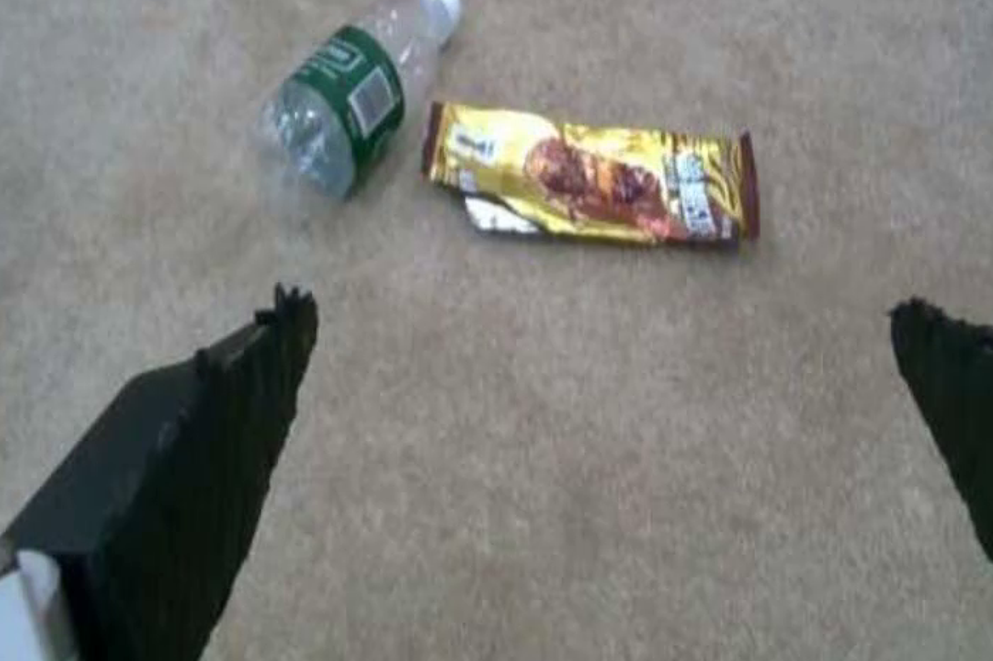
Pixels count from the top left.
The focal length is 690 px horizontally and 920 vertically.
Edge to edge, the snack bar wrapper near (534, 176) spans 6.5 centimetres.
At full length, the snack bar wrapper near (534, 176) measures close to 20.6 centimetres.
